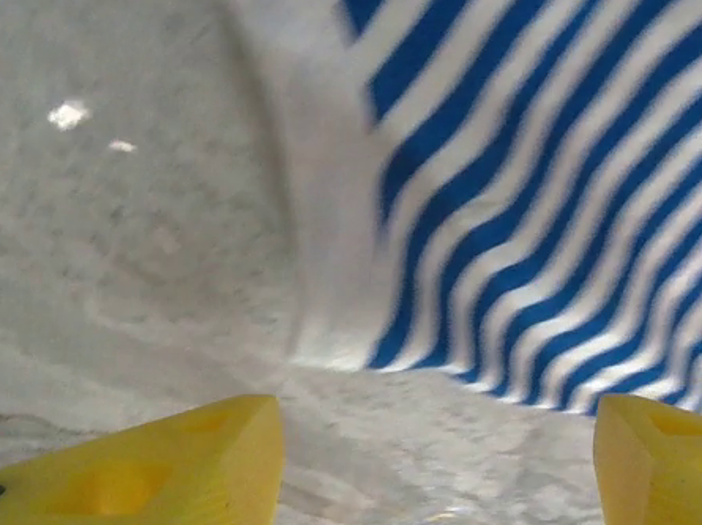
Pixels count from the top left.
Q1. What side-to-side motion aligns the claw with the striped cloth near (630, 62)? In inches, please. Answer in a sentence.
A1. Compared with the fingertips, the striped cloth near (630, 62) sits off to the side by 1.2 inches right.

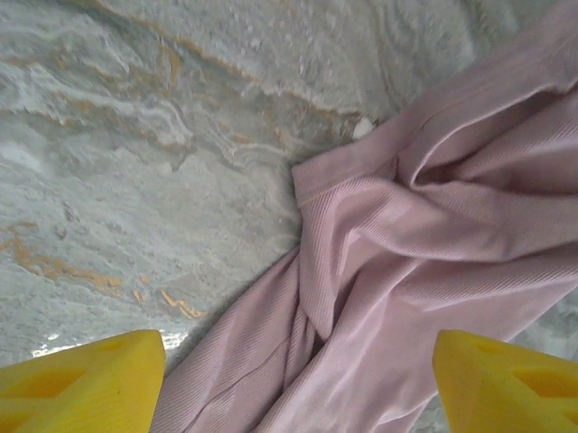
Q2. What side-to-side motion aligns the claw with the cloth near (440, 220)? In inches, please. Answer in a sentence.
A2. Compared with the fingertips, the cloth near (440, 220) sits off to the side by 3.8 inches right.

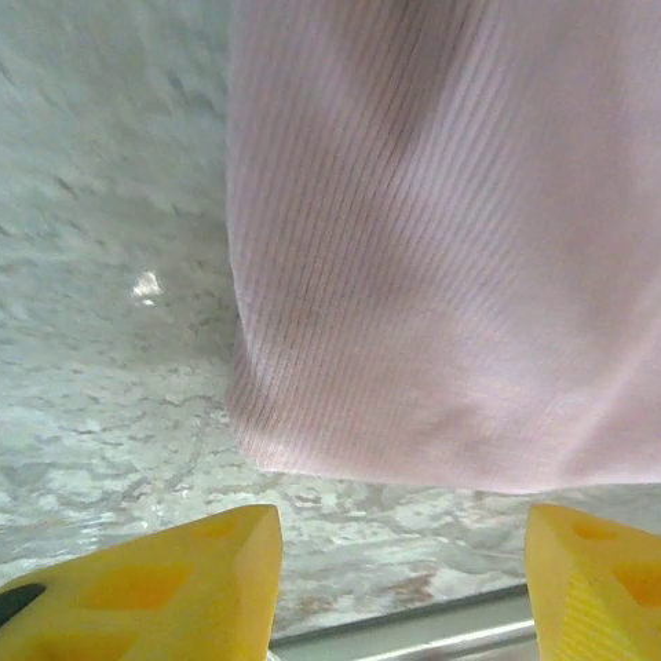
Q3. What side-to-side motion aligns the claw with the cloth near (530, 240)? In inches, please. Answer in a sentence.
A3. Compared with the fingertips, the cloth near (530, 240) sits off to the side by 1.0 inches right.

